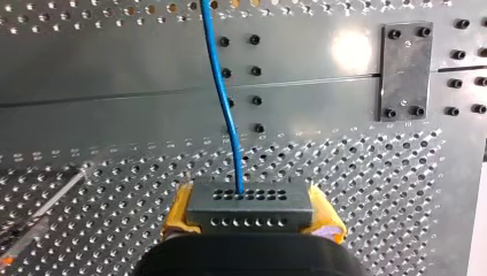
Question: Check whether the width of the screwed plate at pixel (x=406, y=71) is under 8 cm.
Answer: Yes.

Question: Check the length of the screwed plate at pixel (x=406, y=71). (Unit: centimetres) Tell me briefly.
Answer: close to 9.8 cm

